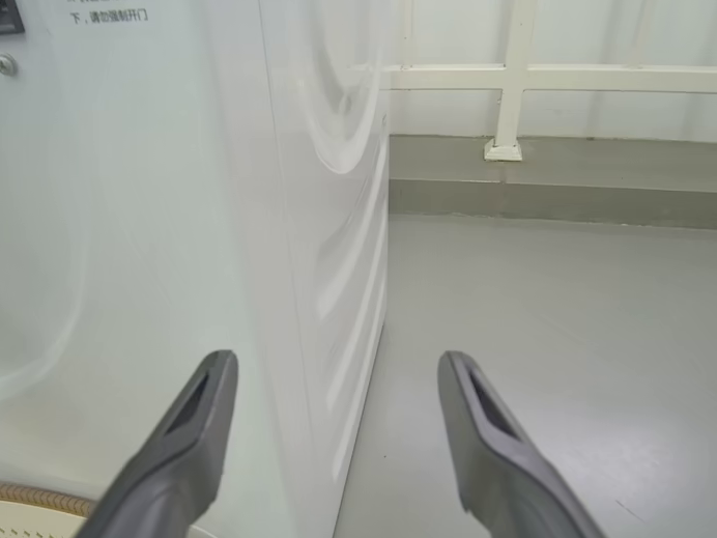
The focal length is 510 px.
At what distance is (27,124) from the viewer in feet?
0.657

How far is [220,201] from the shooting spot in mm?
184

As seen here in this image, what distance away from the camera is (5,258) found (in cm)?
24.9

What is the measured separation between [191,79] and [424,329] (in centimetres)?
57.4

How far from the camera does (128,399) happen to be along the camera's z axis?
267 mm

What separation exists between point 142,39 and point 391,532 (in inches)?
17.92

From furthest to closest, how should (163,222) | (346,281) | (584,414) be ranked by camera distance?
(584,414) > (346,281) > (163,222)

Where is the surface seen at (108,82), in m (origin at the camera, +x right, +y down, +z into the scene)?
(-0.085, -0.063, 0.165)

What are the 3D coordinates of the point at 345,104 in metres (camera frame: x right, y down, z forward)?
(-0.009, -0.110, 0.340)

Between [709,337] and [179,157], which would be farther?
[709,337]

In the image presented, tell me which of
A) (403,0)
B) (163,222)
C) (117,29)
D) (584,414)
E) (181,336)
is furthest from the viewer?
(403,0)

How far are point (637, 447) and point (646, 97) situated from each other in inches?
27.31

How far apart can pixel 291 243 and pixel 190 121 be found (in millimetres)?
93

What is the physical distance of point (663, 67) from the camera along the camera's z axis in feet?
2.801

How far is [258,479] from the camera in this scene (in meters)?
0.288

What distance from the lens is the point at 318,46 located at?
10.52 inches

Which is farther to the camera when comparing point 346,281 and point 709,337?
point 709,337

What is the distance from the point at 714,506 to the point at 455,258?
45.9 centimetres

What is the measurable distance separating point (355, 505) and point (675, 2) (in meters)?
0.909

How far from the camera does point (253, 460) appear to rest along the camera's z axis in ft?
0.911

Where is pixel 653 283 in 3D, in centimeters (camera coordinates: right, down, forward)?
(42.8, 2.1, 76.4)

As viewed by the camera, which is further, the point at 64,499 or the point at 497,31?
the point at 497,31

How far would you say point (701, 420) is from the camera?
56.6 centimetres
